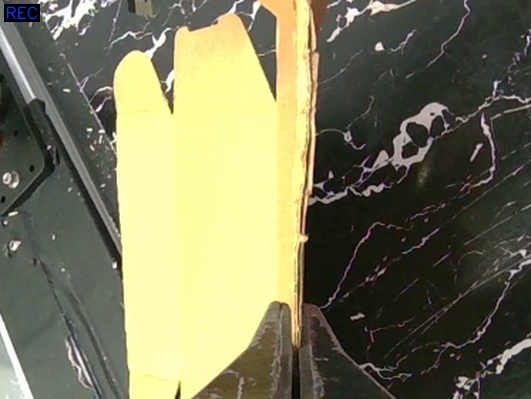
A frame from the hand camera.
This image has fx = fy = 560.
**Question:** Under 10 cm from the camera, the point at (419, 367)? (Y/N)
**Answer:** N.

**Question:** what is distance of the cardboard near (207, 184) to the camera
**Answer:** Roughly 34.7 cm.

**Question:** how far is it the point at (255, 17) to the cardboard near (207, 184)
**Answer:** Roughly 12.7 cm.

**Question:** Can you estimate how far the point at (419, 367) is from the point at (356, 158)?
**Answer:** Roughly 12.7 cm.

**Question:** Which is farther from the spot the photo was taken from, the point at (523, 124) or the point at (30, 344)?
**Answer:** The point at (30, 344).

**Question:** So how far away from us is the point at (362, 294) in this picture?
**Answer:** Roughly 32.0 cm.

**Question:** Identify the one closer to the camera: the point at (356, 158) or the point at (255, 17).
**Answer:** The point at (356, 158).

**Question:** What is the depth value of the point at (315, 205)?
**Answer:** Roughly 34.6 cm.

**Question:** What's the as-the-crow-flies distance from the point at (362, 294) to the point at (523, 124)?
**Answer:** Roughly 12.8 cm.

